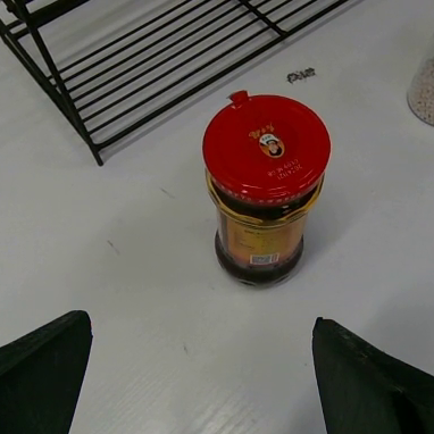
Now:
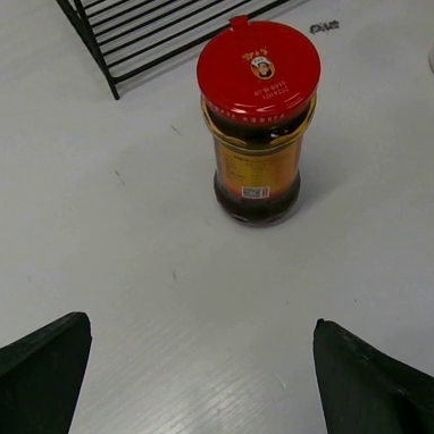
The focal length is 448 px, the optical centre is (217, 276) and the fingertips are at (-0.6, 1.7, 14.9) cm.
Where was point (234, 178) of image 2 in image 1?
[243, 249]
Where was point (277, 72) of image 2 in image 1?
[288, 150]
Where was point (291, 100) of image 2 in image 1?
[305, 178]
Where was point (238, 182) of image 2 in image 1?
[246, 251]
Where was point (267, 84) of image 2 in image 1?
[279, 162]
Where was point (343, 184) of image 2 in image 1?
[344, 235]
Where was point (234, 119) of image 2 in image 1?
[245, 199]
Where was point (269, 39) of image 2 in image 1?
[275, 114]
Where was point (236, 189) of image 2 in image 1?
[245, 257]
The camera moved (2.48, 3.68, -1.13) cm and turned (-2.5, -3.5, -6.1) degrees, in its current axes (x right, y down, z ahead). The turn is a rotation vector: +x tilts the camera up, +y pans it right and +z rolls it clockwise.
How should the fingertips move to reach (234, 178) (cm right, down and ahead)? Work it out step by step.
Same point in image 1: (243, 249)
Lens distortion: small
Without the rotation = (243, 249) rotated by (2.5, 3.5, 6.1) degrees = (274, 234)
Disparity in y = 234 - 178 = 56 px
Pixels from centre = 234 - 276 = -42 px
Depth = (focal length * move down - pixels from centre * move ahead) / disparity = (448 * 3.68 - (-42) * (-1.13)) / 56 = (1648.64 - 47.46) / 56 = 1601.18 / 56 = 28.6 cm
Right of the camera = (x - centre x) * depth / focal length = (234 - 217) * 28.6 / 448 = 1.1 cm
Down from the camera = (y - centre y) * depth / focal length = (178 - 276) * 28.6 / 448 = -6.3 cm
From the fingertips = (right, down, depth) - fingertips = (1.1, -6.3, 28.6) - (-0.6, 1.7, 14.9) = (1.7, -8.0, 13.7) cm
Would the fingertips close on that exact spot? no
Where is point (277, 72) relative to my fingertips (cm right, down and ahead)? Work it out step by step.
Same point in image 1: (288, 150)
Lens distortion: small
Without the rotation = (288, 150) rotated by (2.5, 3.5, 6.1) degrees = (332, 137)
Disparity in y = 137 - 72 = 65 px
Pixels from centre = 137 - 276 = -139 px
Depth = (focal length * move down - pixels from centre * move ahead) / disparity = (448 * 3.68 - (-139) * (-1.13)) / 65 = (1648.64 - 157.07) / 65 = 1491.57 / 65 = 22.9 cm
Right of the camera ≈ 3.1 cm
Down from the camera ≈ -10.6 cm
From the fingertips = (right, down, depth) - fingertips = (3.1, -10.6, 22.9) - (-0.6, 1.7, 14.9) = (3.7, -12.3, 8.0) cm
Would the fingertips close on that exact spot? no
